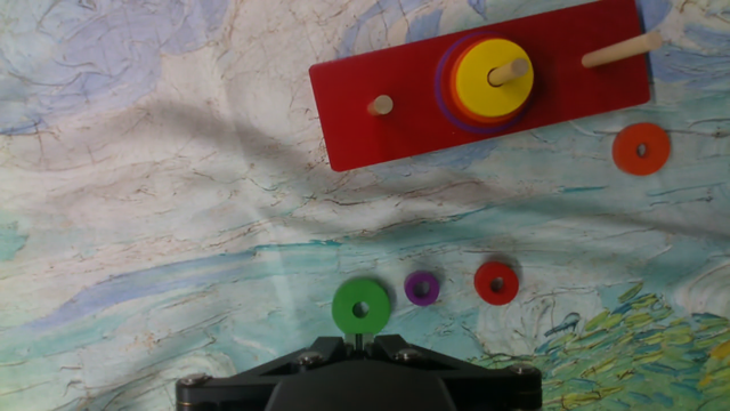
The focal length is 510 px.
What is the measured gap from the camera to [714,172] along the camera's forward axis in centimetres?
30.0

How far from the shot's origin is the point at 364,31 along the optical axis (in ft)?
0.932

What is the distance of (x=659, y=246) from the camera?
30.1 cm

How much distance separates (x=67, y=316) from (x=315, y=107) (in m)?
0.183

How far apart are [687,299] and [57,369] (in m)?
0.368

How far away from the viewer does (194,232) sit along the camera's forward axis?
29.0 centimetres

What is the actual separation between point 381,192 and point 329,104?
5.7 cm

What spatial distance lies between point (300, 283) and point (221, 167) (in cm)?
7.9

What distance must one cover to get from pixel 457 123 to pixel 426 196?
0.147 feet

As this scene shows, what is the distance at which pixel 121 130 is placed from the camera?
0.928 feet

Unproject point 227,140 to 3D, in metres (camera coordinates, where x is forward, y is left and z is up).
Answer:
(0.286, 0.078, 0.033)

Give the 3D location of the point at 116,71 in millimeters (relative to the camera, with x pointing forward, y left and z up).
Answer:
(280, 136, 70)

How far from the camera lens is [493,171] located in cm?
29.4

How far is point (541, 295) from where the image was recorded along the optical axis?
0.302m

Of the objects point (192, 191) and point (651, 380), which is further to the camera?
point (651, 380)

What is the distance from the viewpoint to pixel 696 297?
30.6cm

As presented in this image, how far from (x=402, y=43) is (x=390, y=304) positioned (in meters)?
0.148

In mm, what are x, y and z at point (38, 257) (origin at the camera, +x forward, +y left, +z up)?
(289, 184, -32)

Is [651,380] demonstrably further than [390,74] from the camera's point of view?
Yes

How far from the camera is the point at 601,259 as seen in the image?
0.988 ft
